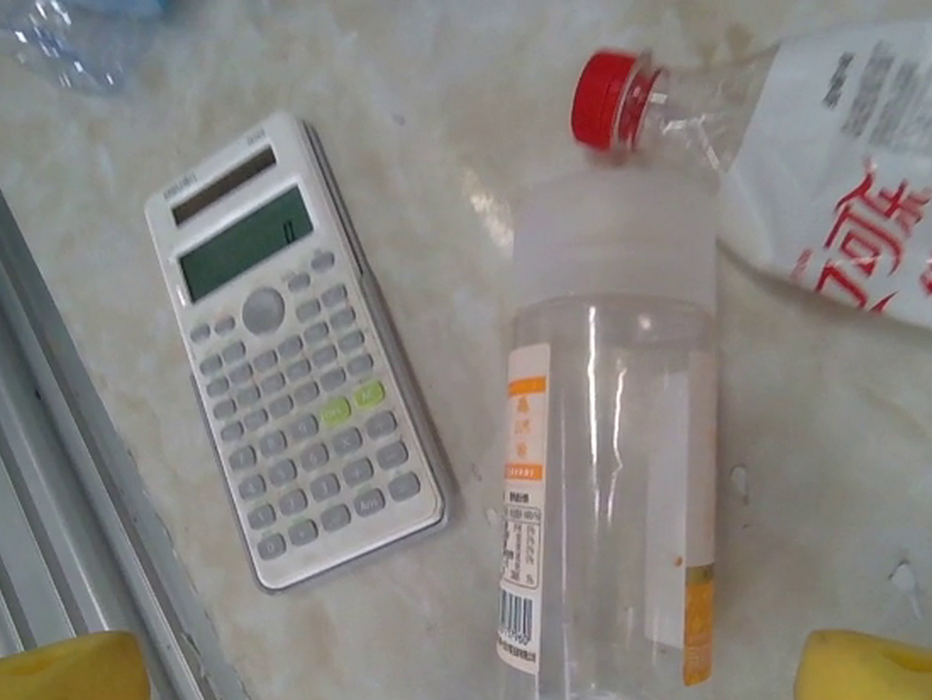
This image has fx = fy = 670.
- Would it be a mistake to describe the bottle located at <605, 617> as being to the left of the calculator located at <316, 416> in this photo?
= yes
- Keeping the bottle located at <605, 617> visible while masking the calculator located at <316, 416>, from which side of the image should a card slide in: left or right?
= left
